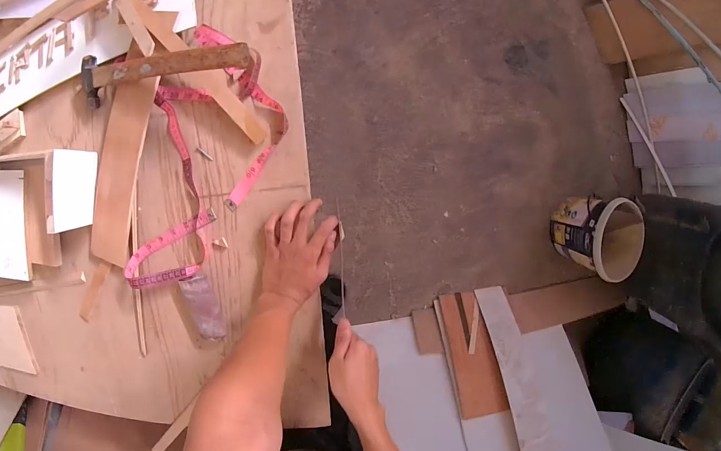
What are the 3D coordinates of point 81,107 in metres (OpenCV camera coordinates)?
(-0.465, -0.208, 0.415)

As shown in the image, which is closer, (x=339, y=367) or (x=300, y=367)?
(x=339, y=367)

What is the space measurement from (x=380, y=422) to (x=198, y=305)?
0.32 metres

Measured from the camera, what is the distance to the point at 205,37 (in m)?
0.42

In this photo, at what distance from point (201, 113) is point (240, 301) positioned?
0.30 meters

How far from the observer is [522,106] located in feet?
4.33

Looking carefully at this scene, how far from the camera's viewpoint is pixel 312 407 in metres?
0.54

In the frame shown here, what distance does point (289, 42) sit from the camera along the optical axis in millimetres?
450

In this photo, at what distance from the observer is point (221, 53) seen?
34.9cm

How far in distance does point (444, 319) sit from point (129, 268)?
113.0cm

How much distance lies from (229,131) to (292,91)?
112 mm

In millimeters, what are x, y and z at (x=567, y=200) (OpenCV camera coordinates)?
(923, -107, 1317)

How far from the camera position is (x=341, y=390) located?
1.380ft

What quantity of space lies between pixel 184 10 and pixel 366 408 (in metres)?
0.63

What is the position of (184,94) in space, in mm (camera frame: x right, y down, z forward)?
(-261, -203, 446)

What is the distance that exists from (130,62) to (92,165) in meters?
0.18

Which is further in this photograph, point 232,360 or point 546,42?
point 546,42

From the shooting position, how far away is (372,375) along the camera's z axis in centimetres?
45.0

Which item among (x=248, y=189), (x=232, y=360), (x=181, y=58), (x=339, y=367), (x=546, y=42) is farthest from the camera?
(x=546, y=42)

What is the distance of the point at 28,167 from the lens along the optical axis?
1.179 ft

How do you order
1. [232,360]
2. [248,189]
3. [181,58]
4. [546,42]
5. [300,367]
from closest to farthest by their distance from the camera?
[232,360] < [181,58] < [248,189] < [300,367] < [546,42]

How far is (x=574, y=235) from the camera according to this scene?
120.2 centimetres

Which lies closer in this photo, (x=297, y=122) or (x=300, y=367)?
(x=297, y=122)
